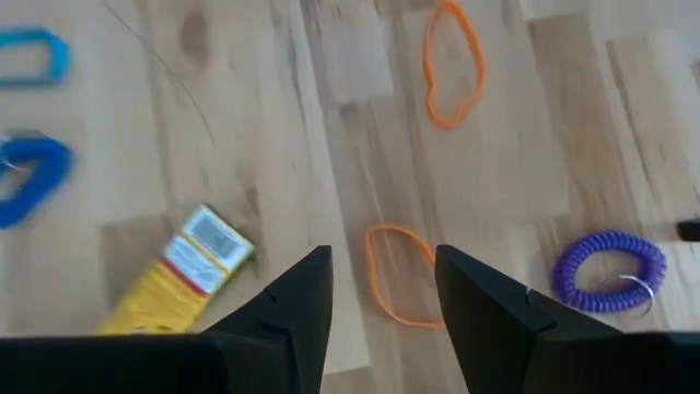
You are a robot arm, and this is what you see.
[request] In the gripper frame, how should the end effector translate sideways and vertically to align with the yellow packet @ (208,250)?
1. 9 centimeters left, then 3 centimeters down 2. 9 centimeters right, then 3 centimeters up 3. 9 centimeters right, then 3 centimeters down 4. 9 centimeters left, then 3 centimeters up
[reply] 1. 9 centimeters left, then 3 centimeters down
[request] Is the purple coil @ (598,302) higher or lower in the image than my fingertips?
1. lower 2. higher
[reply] 1. lower
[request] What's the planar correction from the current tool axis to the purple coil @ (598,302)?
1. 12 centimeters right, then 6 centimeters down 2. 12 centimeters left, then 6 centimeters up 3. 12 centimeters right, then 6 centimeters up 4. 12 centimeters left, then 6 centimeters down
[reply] 1. 12 centimeters right, then 6 centimeters down
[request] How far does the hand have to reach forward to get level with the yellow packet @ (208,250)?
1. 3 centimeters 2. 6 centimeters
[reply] 2. 6 centimeters
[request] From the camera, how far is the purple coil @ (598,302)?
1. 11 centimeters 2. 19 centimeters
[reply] 2. 19 centimeters
